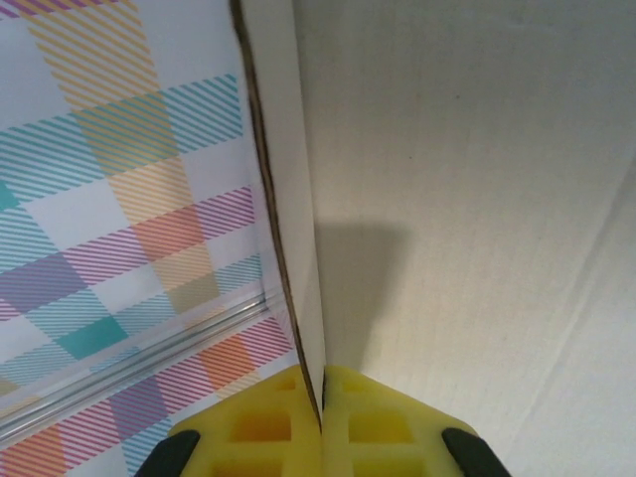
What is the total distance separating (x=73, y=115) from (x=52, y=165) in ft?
0.206

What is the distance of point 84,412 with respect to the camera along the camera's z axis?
2.305 ft

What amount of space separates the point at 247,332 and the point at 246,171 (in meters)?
0.394

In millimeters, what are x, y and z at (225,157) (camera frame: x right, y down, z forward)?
(-116, -108, 511)

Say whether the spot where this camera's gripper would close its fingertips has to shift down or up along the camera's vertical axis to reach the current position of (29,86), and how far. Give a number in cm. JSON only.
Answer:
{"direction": "up", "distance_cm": 17.1}

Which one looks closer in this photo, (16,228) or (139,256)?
(16,228)

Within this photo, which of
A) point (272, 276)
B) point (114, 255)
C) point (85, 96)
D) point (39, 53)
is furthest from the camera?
point (272, 276)

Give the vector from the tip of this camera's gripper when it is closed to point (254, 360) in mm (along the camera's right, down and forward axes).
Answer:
(-118, 205, 685)

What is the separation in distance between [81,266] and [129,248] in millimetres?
64

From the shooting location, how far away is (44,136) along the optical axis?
1.249ft

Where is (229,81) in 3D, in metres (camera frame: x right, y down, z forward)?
(-0.095, -0.177, 0.436)

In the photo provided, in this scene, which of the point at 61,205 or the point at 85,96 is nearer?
the point at 85,96

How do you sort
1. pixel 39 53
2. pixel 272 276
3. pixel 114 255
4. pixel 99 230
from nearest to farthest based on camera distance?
pixel 39 53, pixel 99 230, pixel 114 255, pixel 272 276

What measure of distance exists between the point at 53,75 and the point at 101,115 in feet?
0.181

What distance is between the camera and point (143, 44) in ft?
1.199

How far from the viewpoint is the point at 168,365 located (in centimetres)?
76.2

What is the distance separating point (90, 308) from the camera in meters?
0.590

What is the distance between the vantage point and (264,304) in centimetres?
82.0

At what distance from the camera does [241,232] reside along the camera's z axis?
0.641 meters

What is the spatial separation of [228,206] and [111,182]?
0.167 m

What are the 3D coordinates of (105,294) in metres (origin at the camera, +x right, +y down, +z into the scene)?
(-0.313, 0.083, 0.586)

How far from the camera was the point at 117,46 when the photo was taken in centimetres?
35.5

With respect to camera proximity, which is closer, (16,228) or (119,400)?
(16,228)

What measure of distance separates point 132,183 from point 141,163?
31mm

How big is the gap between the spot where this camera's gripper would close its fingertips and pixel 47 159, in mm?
427

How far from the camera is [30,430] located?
678mm
